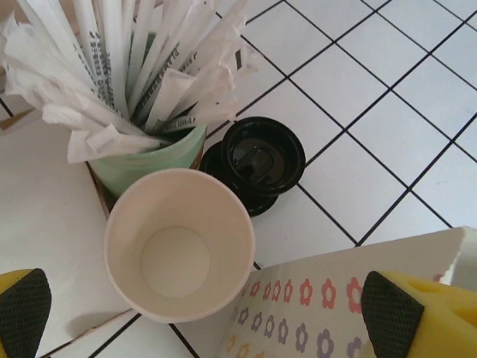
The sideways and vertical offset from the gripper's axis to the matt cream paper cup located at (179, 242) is 2 centimetres to the left and 12 centimetres down.
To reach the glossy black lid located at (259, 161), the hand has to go right.
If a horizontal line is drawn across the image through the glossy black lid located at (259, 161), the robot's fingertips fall below it.
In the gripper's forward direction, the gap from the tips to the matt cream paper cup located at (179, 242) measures 17 centimetres.
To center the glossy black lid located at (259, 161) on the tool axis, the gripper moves 6 centimetres to the right and 9 centimetres down.
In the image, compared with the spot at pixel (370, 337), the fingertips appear higher.
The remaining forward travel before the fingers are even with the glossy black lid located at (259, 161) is 26 centimetres.
